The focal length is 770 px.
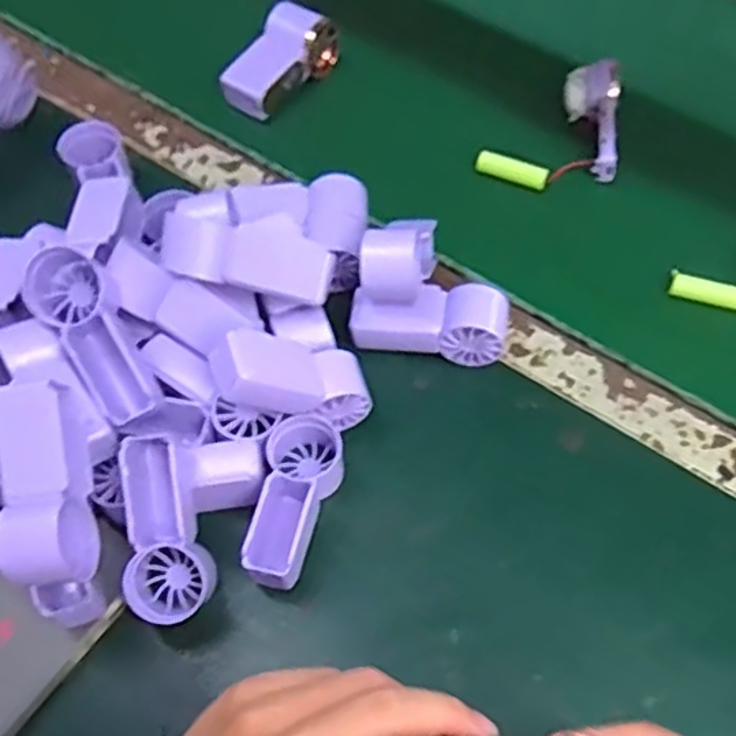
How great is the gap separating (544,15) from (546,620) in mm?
659

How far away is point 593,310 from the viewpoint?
0.61 m

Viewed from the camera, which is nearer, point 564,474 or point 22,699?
point 22,699

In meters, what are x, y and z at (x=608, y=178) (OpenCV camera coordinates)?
(0.175, -0.127, 0.591)

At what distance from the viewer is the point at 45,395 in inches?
14.06

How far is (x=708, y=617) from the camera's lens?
385mm

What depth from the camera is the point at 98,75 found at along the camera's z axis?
2.183 feet

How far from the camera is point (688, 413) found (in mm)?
465

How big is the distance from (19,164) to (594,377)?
43.3 centimetres

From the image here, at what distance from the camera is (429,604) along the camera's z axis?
396 millimetres

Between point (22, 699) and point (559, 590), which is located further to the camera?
point (559, 590)

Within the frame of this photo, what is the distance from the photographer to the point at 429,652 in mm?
381

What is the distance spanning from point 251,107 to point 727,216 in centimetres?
37.4

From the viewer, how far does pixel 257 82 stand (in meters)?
0.63

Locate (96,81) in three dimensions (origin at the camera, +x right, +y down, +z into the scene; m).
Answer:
(-0.206, -0.205, 0.654)

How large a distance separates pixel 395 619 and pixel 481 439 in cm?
12.3

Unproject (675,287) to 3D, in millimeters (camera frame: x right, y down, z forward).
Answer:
(204, -46, 524)

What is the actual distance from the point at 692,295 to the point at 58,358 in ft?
1.29

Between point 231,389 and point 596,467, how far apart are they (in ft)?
0.70

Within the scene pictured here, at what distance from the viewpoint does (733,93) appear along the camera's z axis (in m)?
0.76
